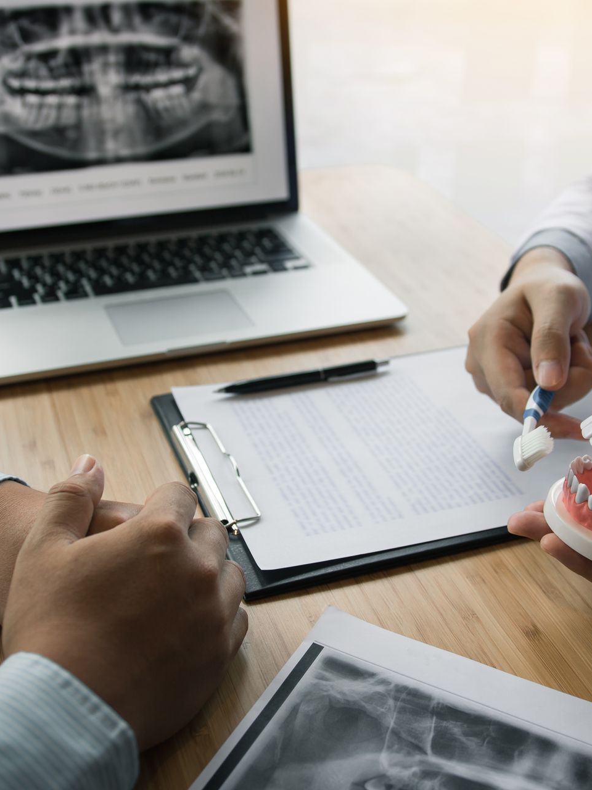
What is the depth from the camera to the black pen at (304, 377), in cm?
91.1
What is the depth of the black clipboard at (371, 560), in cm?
67.6
